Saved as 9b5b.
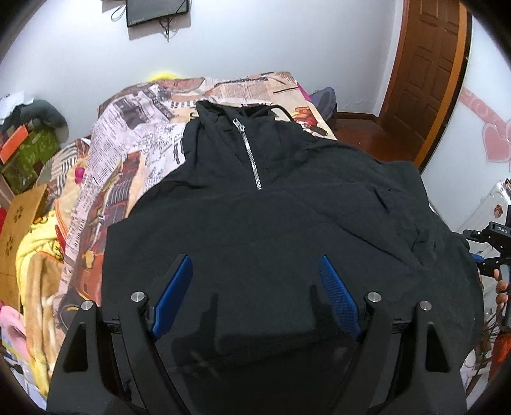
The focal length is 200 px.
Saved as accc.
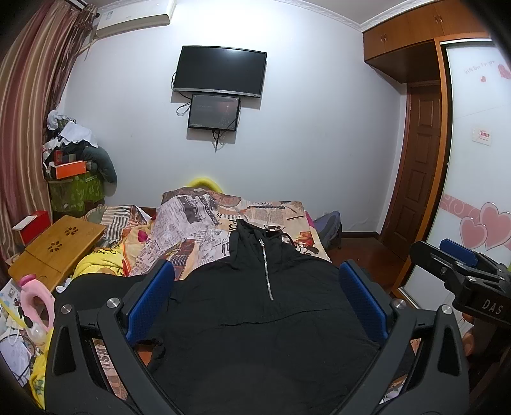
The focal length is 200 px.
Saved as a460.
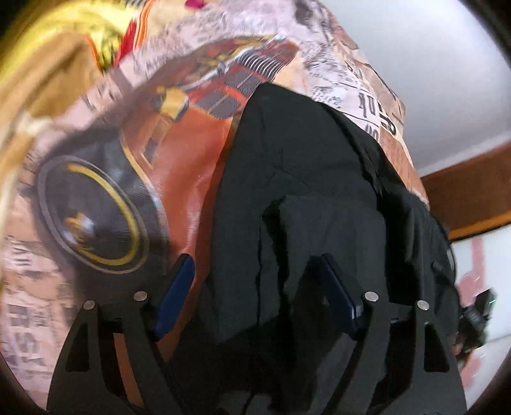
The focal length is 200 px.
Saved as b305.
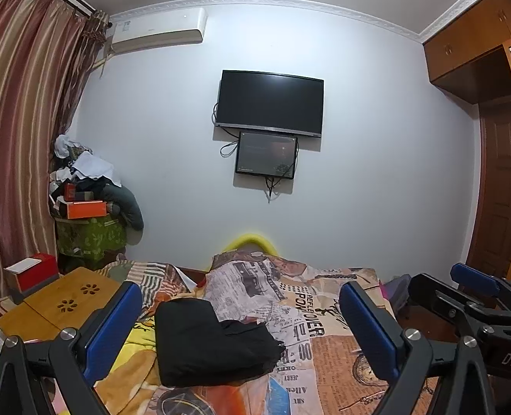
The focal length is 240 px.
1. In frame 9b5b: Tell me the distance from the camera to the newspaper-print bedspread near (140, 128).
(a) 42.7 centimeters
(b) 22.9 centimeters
(a)
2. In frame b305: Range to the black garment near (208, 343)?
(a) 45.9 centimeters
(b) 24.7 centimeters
(a)
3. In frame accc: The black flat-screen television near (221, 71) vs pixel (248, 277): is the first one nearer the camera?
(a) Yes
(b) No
(b)
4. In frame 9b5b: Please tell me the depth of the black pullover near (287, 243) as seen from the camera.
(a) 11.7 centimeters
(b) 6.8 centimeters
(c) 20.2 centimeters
(c)
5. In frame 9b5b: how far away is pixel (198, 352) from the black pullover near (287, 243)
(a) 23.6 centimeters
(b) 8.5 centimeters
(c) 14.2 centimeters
(c)
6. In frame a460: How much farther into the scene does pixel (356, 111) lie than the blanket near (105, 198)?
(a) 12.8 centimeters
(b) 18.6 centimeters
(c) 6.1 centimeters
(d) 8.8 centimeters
(a)
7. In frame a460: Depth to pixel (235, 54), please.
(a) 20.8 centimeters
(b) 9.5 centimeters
(a)
